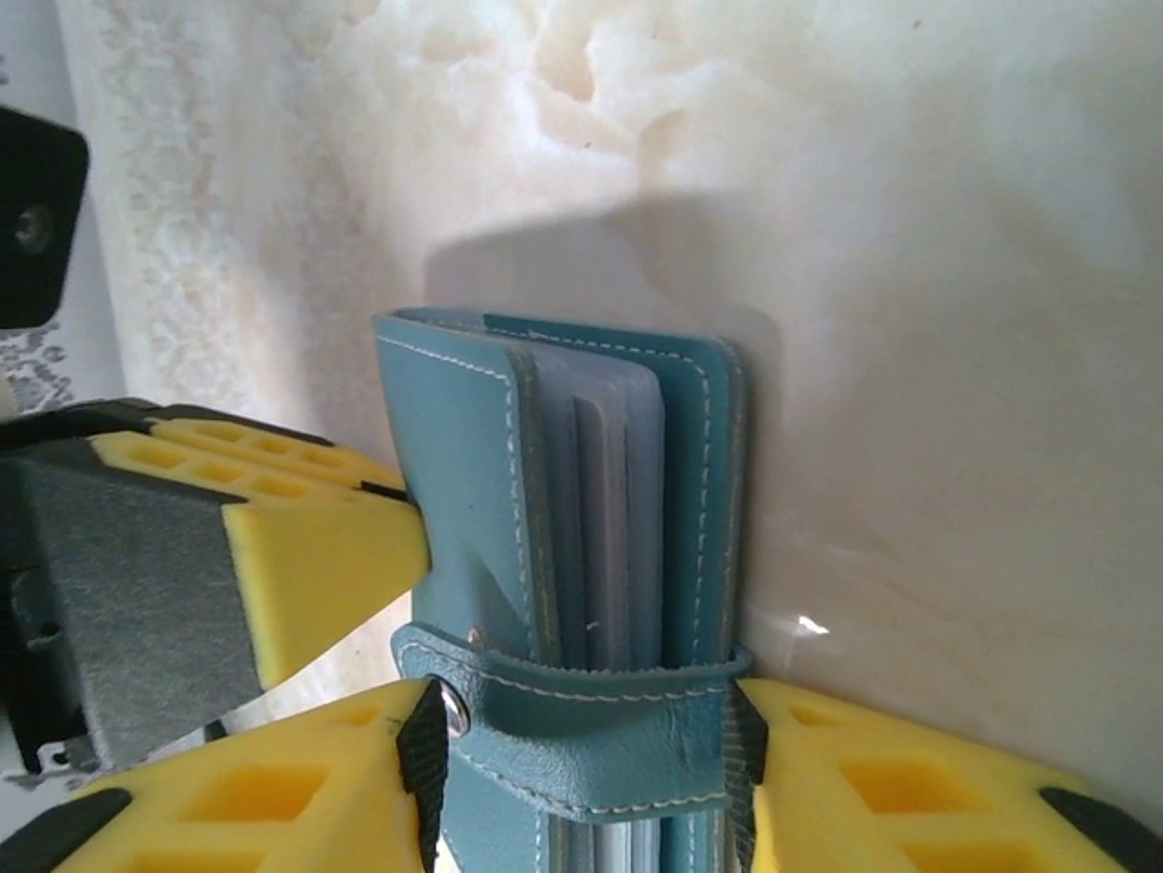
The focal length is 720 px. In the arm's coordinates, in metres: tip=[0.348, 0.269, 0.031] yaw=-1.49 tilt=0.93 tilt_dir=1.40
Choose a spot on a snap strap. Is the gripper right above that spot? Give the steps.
Snap strap: at (591, 746)
Going straight down, the gripper lands at: (586, 714)
Offset right in the image ≈ 0.001 m
Offset up in the image ≈ -0.004 m
Image right, in the arm's axes = (cos(yaw), sin(yaw)) = (cos(-1.49), sin(-1.49)) = (0.081, -0.997)
Image up, in the arm's axes = (-sin(yaw), cos(yaw)) = (0.997, 0.081)
Move = offset right × image right + offset up × image up = 0.001 × (0.081, -0.997) + (-0.004) × (0.997, 0.081) = (-0.004, -0.001) m
New position = tip + move = (0.348, 0.269) + (-0.004, -0.001) = (0.344, 0.268) m
Distance to move = √((-0.004)² + (-0.001)²) = 0.004 m
Lined up (within 0.02 m)? 0.004 < 0.02, so yes
